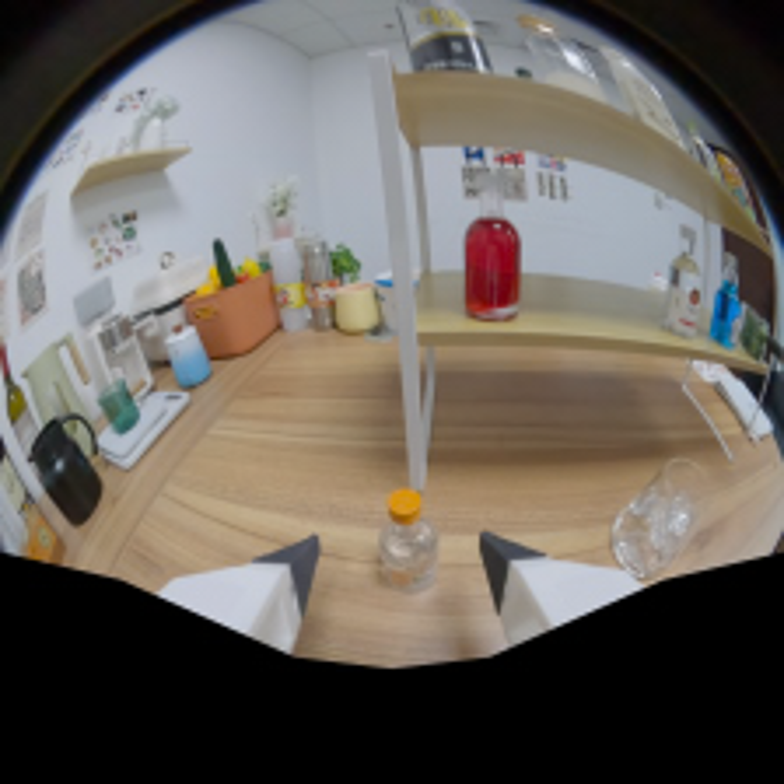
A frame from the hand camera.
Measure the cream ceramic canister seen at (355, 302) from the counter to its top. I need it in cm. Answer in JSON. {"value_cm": 8.8}
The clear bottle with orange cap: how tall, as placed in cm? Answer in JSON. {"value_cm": 9.9}
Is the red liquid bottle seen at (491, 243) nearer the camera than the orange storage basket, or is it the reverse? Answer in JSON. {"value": "red liquid bottle"}
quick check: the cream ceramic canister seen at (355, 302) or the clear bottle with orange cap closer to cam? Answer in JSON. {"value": "clear bottle with orange cap"}
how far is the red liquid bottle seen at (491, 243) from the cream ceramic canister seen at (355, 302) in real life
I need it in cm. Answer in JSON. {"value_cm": 45.6}
